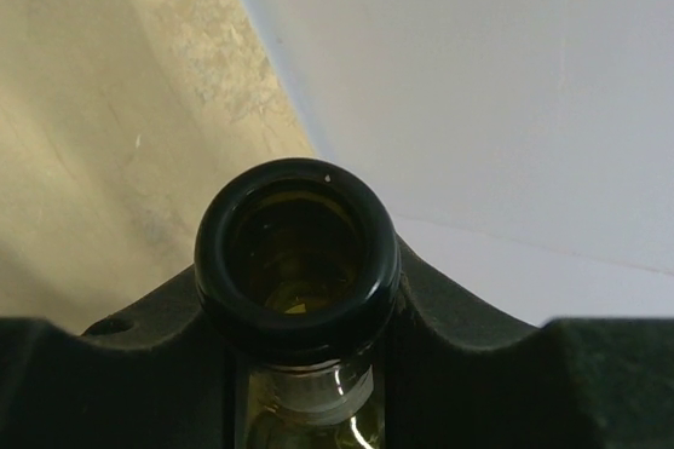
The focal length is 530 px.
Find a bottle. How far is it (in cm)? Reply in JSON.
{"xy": [298, 251], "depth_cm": 11.3}
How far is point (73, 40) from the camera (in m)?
0.290
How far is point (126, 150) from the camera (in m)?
0.336
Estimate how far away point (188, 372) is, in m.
0.070
